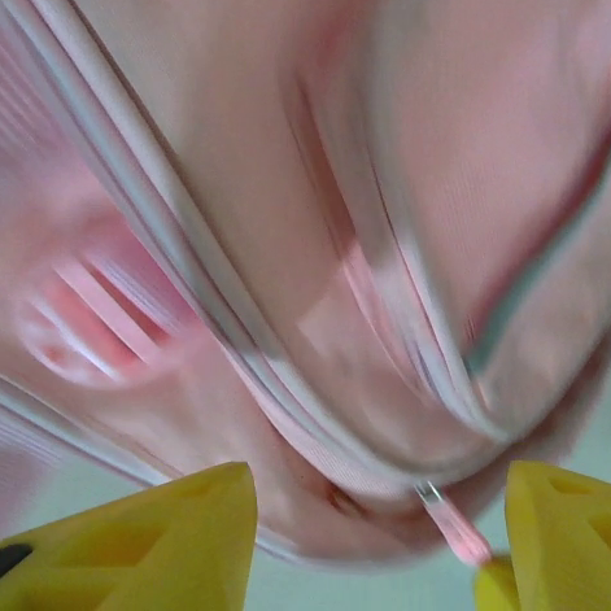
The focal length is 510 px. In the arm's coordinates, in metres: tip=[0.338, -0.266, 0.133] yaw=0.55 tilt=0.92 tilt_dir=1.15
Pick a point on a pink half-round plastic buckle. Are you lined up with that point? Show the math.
Pink half-round plastic buckle: pixel (104, 318)
Going straight down, the gripper lands at: (227, 433)
Offset right in the picture ~ -0.028 m
Offset up in the picture ~ 0.030 m
Picture right, in the arm's axes = (cos(yaw), sin(yaw)) = (cos(0.55), sin(0.55)) = (0.853, 0.523)
Picture up, in the arm's axes = (-sin(yaw), cos(yaw)) = (-0.523, 0.853)
Move = offset right * picture right + offset up * picture up = -0.028 * (0.853, 0.523) + 0.030 * (-0.523, 0.853) = (-0.040, 0.011) m
New position = tip + move = (0.338, -0.266) + (-0.040, 0.011) = (0.298, -0.255) m
Length of the move = sqrt((-0.040)**2 + 0.011**2) = 0.041 m
Lined up (within 0.02 m)? 0.041 >= 0.02, so no
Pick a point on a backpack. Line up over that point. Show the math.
Backpack: pixel (210, 212)
Going straight down, the gripper lands at: (227, 433)
Offset right in the picture ~ -0.018 m
Offset up in the picture ~ 0.052 m
Picture right, in the arm's axes = (cos(yaw), sin(yaw)) = (cos(0.55), sin(0.55)) = (0.853, 0.523)
Picture up, in the arm's axes = (-sin(yaw), cos(yaw)) = (-0.523, 0.853)
Move = offset right * picture right + offset up * picture up = -0.018 * (0.853, 0.523) + 0.052 * (-0.523, 0.853) = (-0.043, 0.035) m
New position = tip + move = (0.338, -0.266) + (-0.043, 0.035) = (0.295, -0.231) m
Length of the move = sqrt((-0.043)**2 + 0.035**2) = 0.055 m
Already lined up (within 0.02 m)? 0.055 >= 0.02, so no
